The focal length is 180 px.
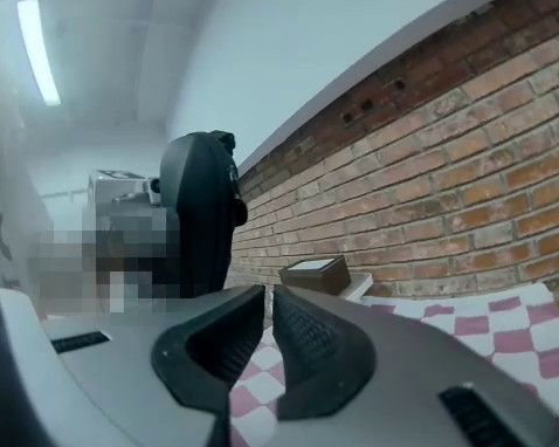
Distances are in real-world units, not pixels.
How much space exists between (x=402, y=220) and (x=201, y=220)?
1.796 feet

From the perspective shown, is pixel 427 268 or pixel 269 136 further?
pixel 269 136

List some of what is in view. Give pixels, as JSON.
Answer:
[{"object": "long strip light", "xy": [39, 49]}]

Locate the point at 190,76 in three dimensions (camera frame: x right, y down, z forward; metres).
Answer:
(-0.780, -1.263, 1.123)

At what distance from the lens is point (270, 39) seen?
461mm

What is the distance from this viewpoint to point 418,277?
1.504ft

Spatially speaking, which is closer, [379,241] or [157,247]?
[157,247]

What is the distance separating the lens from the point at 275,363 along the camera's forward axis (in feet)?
1.39

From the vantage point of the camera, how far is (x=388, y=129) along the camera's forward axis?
42.8 centimetres

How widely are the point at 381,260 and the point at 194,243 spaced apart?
59.4 cm

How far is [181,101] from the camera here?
1.35 m

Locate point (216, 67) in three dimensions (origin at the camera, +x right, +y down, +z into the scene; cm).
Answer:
(-36.6, -91.3, 77.1)

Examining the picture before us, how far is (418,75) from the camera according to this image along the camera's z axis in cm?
31.2

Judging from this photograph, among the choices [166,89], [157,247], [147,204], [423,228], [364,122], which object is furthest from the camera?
[166,89]

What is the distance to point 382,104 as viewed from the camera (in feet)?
1.36

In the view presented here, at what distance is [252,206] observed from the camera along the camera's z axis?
3.488ft

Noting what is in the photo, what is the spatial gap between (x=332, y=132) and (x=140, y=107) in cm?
274.6

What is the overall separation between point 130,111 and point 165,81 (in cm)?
73.2
